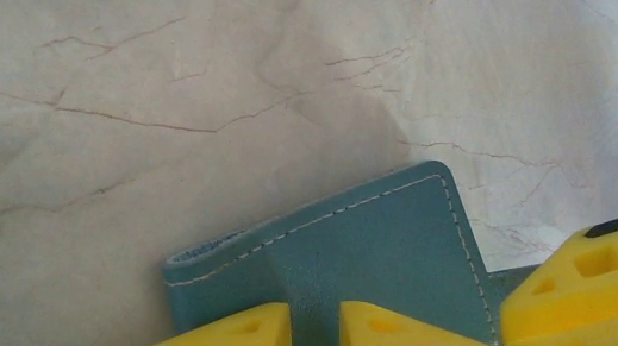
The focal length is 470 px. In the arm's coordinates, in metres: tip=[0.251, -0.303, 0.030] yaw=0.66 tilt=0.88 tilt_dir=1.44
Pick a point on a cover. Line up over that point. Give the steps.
Cover: at (376, 232)
Going straight down, the gripper lands at: (302, 323)
Offset right in the picture: about 0.022 m
Offset up in the picture: about 0.017 m
Picture right, in the arm's axes = (cos(yaw), sin(yaw)) = (cos(0.66), sin(0.66)) = (0.790, 0.613)
Picture up, in the arm's axes = (-sin(yaw), cos(yaw)) = (-0.613, 0.790)
Move = offset right * picture right + offset up * picture up = 0.022 * (0.790, 0.613) + 0.017 * (-0.613, 0.790) = (0.007, 0.027) m
Goal = tip + move = (0.251, -0.303) + (0.007, 0.027) = (0.258, -0.276) m
Distance to move = sqrt(0.007^2 + 0.027^2) = 0.028 m
Already lined up (within 0.02 m)? 0.028 >= 0.02, so no
